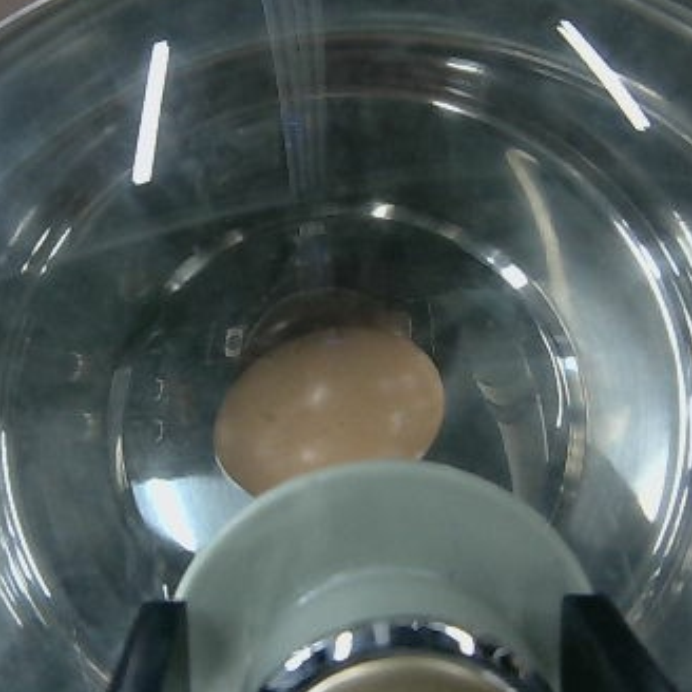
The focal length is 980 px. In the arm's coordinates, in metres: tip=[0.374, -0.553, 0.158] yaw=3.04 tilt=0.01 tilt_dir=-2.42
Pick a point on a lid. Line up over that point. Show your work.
Lid: at (492, 140)
Where the gripper would land: (372, 646)
Error right in the image ≈ 0.036 m
Error up in the image ≈ 0.086 m
Image right, in the arm's axes = (cos(yaw), sin(yaw)) = (cos(3.04), sin(3.04)) = (-0.995, 0.101)
Image up, in the arm's axes = (-sin(yaw), cos(yaw)) = (-0.101, -0.995)
Move = error right * image right + error up * image up = 0.036 * (-0.995, 0.101) + 0.086 * (-0.101, -0.995) = (-0.045, -0.082) m
Goal = tip + move = (0.374, -0.553) + (-0.045, -0.082) = (0.329, -0.635) m
Distance to move = sqrt((-0.045)^2 + (-0.082)^2) = 0.094 m
Lined up before moving (within 0.02 m)? 0.094 >= 0.02, so no
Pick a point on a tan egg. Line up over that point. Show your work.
Tan egg: at (351, 393)
Where the gripper would land: (372, 646)
Error right in the image ≈ 0.002 m
Error up in the image ≈ 0.023 m
Image right, in the arm's axes = (cos(yaw), sin(yaw)) = (cos(3.04), sin(3.04)) = (-0.995, 0.101)
Image up, in the arm's axes = (-sin(yaw), cos(yaw)) = (-0.101, -0.995)
Move = error right * image right + error up * image up = 0.002 * (-0.995, 0.101) + 0.023 * (-0.101, -0.995) = (-0.004, -0.023) m
Goal = tip + move = (0.374, -0.553) + (-0.004, -0.023) = (0.370, -0.576) m
Distance to move = sqrt((-0.004)^2 + (-0.023)^2) = 0.023 m
Lined up before moving (within 0.02 m)? 0.023 >= 0.02, so no
